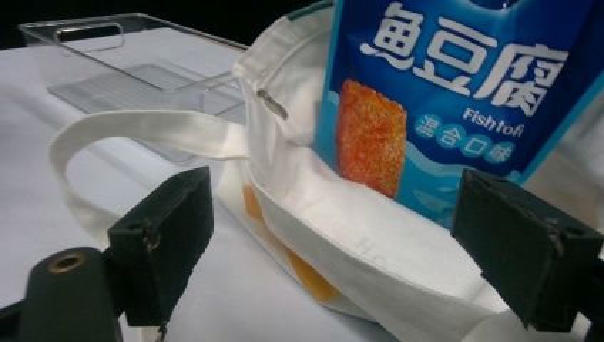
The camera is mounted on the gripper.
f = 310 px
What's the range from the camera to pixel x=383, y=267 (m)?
0.171 m.
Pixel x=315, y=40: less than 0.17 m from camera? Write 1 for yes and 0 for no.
0
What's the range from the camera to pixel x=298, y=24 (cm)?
27.4 cm.
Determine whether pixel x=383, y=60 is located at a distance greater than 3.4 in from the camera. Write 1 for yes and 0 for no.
1
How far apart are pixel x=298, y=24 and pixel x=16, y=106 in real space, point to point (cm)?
34.5 cm.
